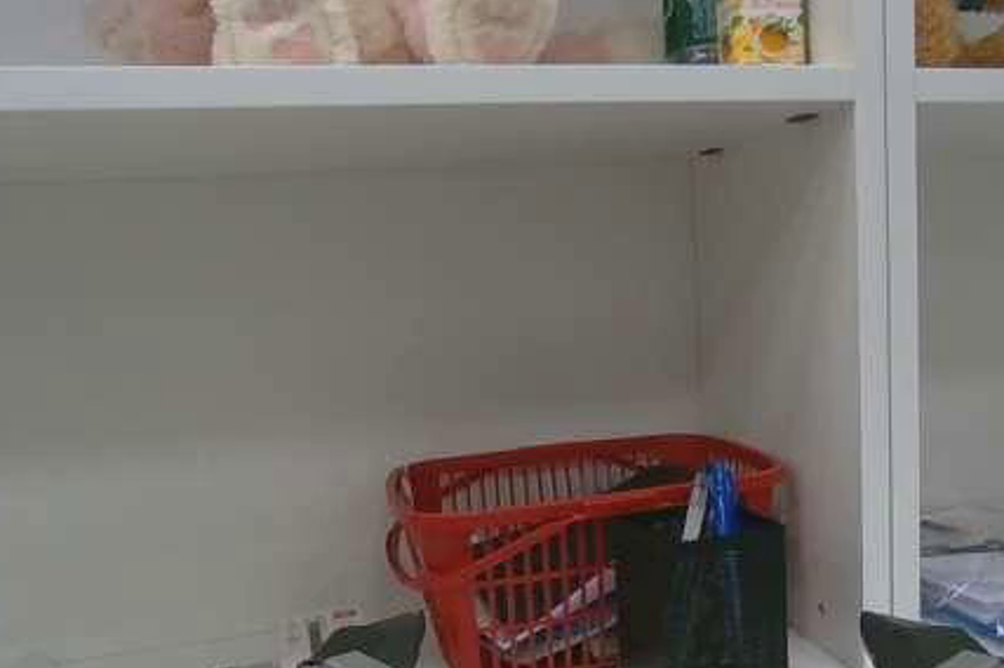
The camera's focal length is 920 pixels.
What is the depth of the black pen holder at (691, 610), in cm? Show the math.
Actual span ≈ 9.2 cm
Opposite edges: (618, 612), (785, 609)
Span in pixels = √((785 - 618)² + (612 - 609)²) = 167 px
Depth = focal length × actual span / span in pixels = 920 × 9.2 / 167 = 50.7 cm
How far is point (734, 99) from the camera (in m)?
0.474
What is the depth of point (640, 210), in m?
0.709
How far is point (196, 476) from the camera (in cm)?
64.2
